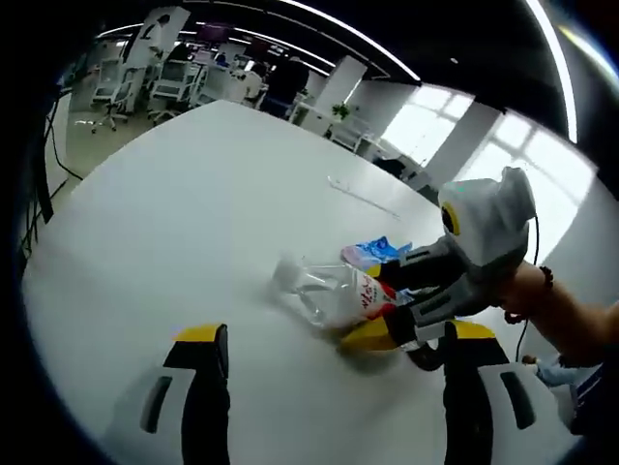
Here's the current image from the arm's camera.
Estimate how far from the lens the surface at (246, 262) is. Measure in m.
I'd say 0.20 metres.
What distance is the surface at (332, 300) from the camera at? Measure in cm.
Its depth is about 19 centimetres.
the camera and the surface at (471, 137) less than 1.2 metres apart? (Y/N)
N
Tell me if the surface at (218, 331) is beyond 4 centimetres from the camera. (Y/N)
Y
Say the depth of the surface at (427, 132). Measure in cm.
Maybe 313 centimetres.
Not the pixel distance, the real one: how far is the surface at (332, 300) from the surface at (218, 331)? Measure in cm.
About 11 centimetres.
